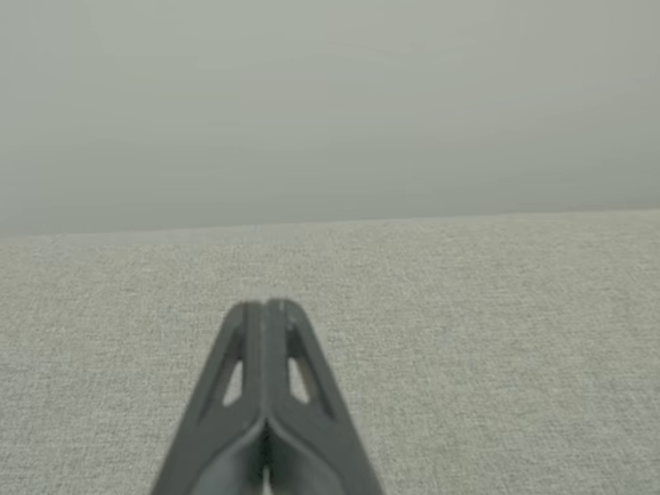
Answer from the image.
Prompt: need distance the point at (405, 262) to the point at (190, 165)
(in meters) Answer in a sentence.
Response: The distance is about 0.348 m.

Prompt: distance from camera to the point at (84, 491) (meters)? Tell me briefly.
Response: Estimated at 0.260 m.

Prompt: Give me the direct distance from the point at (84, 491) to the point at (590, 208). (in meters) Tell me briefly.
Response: 0.621 m

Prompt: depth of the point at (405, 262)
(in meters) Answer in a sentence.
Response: The depth is 0.417 m.

